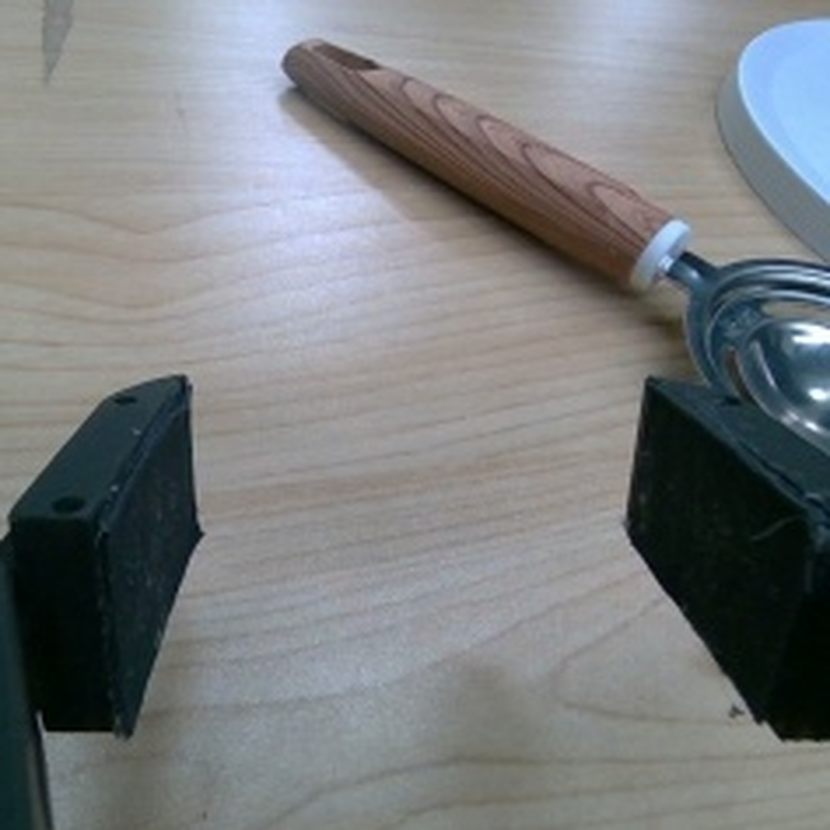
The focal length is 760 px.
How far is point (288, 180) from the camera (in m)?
0.19
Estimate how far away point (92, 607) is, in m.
0.07
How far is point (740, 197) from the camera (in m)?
0.22
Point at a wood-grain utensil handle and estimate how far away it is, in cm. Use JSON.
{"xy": [593, 218], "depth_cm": 17.4}
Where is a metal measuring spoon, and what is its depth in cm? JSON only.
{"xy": [810, 341], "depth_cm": 16.4}
